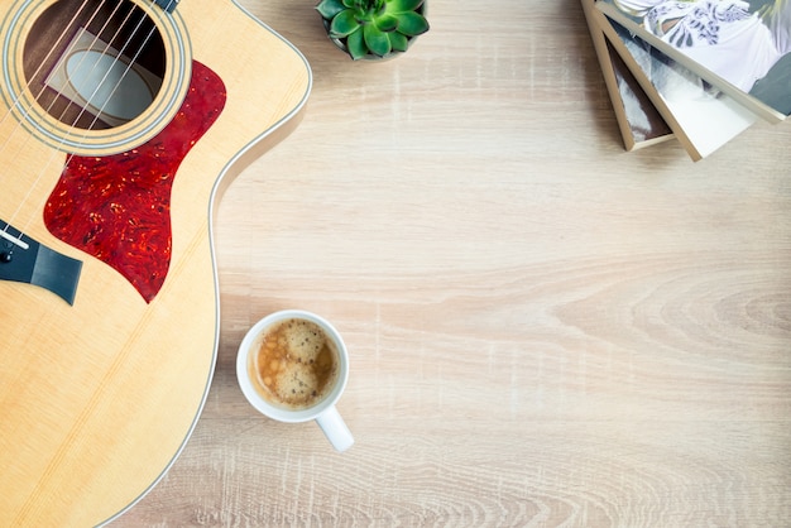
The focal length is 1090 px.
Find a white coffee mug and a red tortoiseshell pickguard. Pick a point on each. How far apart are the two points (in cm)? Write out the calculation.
White coffee mug: pixel (319, 407), depth ≈ 81.2 cm
Red tortoiseshell pickguard: pixel (133, 192), depth ≈ 75.9 cm
Gap across the image ≈ 20.0 cm
Depth gap = 81.2 - 75.9 = 5.3 cm
Total distance = √(gap across the image² + depth gap²) = √(20.0² + 5.3²) = 20.7 cm
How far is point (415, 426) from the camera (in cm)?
85.7
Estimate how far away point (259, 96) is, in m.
0.783
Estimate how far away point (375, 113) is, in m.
0.856
